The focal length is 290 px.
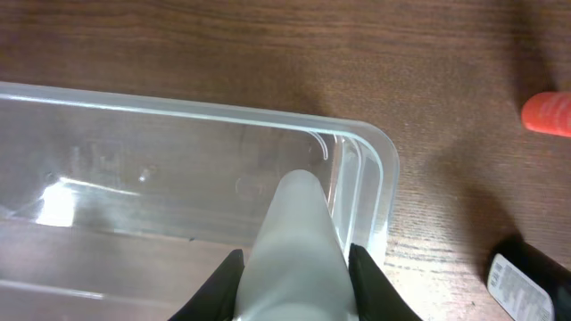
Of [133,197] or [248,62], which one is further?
[133,197]

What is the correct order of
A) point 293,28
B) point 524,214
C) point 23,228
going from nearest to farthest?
point 293,28 < point 524,214 < point 23,228

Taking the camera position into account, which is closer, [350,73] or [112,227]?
[350,73]

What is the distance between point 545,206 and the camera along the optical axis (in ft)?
0.729

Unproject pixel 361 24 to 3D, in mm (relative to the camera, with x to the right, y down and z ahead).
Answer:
(55, -93, 199)

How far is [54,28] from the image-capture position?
211mm

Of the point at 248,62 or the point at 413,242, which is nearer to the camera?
the point at 248,62

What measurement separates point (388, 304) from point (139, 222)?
0.236 metres

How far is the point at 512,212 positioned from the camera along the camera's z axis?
22.5cm

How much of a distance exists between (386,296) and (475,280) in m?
0.236

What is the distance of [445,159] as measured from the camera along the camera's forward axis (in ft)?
0.716

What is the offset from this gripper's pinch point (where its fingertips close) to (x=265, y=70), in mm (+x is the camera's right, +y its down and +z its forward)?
(-12, -99, 115)

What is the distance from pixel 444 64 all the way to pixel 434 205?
4.19 inches

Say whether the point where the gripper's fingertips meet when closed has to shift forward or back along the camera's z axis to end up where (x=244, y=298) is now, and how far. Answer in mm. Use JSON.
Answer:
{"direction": "back", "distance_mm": 19}

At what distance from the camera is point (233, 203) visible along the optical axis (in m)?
0.236

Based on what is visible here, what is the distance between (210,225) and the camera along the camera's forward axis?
242 mm

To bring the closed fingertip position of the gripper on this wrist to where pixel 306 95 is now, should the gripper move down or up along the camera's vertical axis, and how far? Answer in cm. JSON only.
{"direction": "up", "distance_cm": 8.2}

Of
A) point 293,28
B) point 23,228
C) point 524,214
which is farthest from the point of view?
point 23,228

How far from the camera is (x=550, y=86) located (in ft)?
0.662

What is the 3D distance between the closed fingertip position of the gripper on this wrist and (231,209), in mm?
149

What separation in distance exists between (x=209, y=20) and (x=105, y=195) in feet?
0.543

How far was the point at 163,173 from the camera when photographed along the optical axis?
0.233 meters

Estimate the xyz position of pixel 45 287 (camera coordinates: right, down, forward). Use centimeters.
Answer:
(-22.2, 12.0, 26.7)

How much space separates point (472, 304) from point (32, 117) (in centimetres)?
39.6

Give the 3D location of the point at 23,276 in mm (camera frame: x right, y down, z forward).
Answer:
(-240, 109, 266)

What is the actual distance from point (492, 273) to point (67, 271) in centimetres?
36.8

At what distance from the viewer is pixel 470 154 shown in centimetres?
21.6
